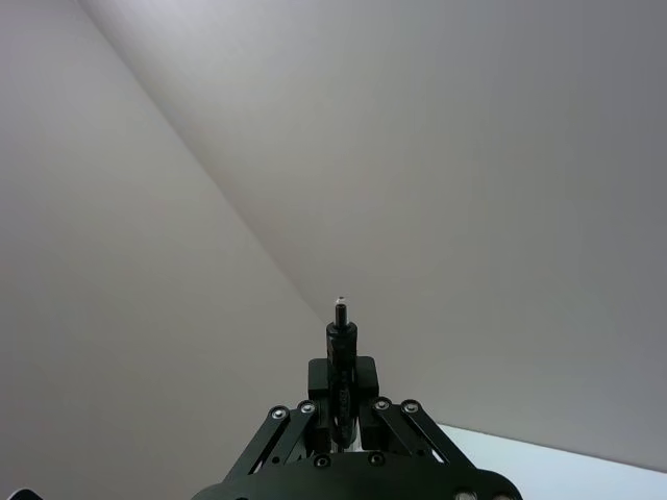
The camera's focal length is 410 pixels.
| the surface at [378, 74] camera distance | 14.3 in |
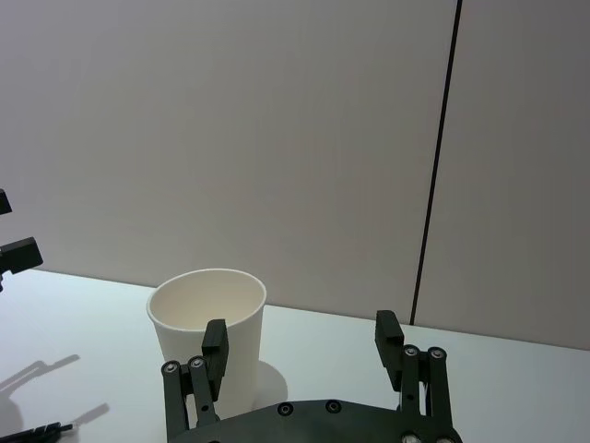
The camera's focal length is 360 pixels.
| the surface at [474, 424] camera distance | 12.0 in |
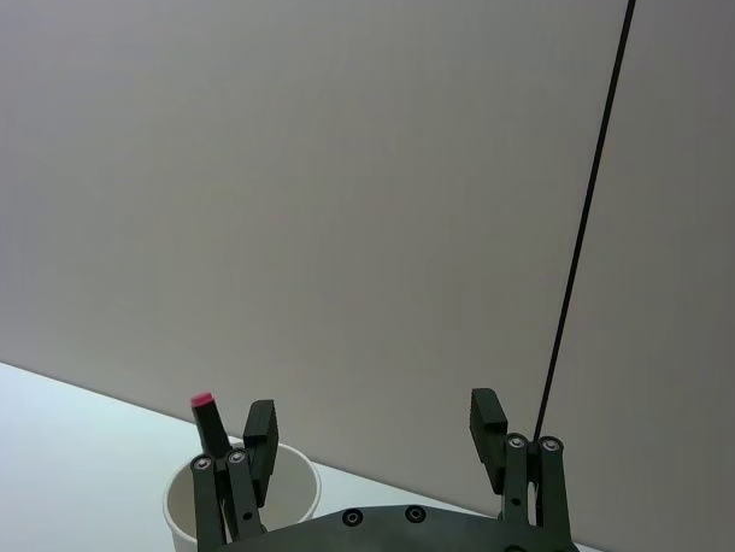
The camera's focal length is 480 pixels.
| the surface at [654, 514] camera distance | 14.5 in |
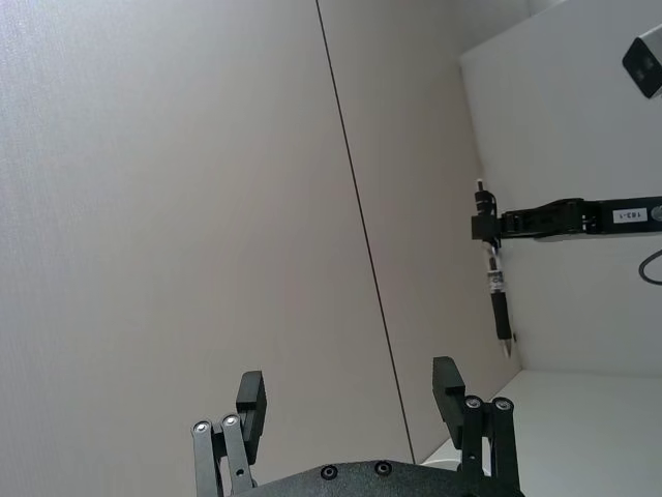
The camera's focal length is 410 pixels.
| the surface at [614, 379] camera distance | 29.7 in |
